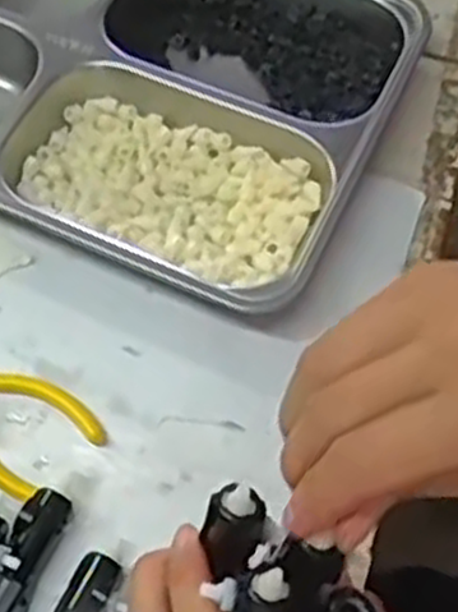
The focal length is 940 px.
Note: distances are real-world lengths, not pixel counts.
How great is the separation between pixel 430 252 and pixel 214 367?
0.415 ft

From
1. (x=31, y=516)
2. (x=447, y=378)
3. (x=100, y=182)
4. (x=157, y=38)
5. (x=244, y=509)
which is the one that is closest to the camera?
(x=447, y=378)

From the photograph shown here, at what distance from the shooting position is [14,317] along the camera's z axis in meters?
0.44

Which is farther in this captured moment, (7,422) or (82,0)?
(82,0)

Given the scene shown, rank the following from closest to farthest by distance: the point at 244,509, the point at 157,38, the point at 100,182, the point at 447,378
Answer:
the point at 447,378
the point at 244,509
the point at 100,182
the point at 157,38

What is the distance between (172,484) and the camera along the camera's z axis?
413 mm

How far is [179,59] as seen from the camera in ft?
1.72

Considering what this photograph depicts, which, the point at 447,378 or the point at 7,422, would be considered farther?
the point at 7,422

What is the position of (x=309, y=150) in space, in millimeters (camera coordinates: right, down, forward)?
(38, -75, 457)

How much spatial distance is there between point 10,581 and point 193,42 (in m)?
0.31

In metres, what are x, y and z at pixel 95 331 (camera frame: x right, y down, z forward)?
(-0.063, 0.012, 0.437)

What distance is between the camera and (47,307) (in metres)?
0.44

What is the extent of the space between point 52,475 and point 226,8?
10.93 inches

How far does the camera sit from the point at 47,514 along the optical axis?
389mm

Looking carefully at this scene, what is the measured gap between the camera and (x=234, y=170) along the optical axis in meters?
0.47

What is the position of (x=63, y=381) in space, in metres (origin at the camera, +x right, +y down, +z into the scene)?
(-0.075, 0.034, 0.422)

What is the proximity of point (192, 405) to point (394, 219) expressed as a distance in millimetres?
144

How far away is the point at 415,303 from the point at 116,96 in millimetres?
262

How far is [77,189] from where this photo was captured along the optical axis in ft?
1.52

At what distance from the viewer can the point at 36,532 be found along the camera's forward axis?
0.38 metres

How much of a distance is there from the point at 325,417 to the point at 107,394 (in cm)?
17.8

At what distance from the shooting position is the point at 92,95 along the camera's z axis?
480 mm

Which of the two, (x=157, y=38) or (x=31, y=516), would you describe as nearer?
(x=31, y=516)
